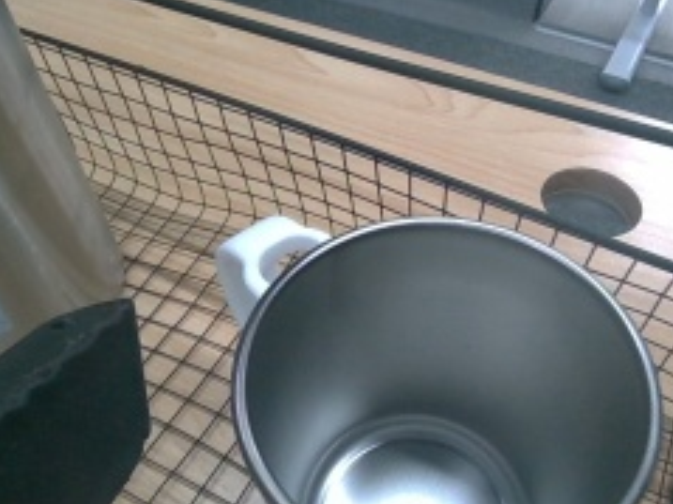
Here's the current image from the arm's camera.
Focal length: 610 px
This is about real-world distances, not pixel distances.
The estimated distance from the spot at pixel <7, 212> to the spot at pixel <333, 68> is 23.2 centimetres.
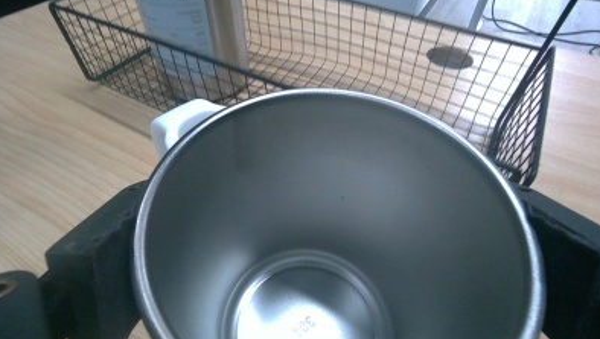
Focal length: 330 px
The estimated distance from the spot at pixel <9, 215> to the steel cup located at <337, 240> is 24.5 centimetres.
